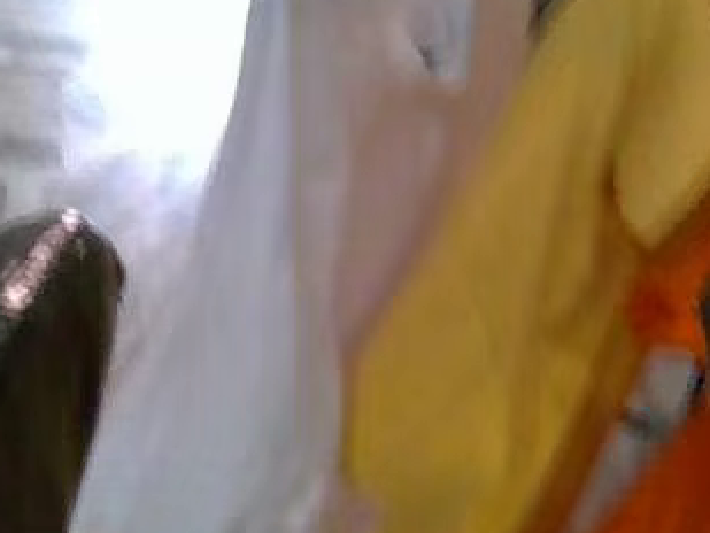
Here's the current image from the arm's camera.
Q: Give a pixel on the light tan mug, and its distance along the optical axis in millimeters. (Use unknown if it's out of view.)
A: unknown
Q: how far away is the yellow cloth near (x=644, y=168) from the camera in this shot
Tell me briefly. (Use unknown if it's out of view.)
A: The distance between the lens and the yellow cloth near (x=644, y=168) is 414 mm.
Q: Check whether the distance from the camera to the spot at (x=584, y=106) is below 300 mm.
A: no
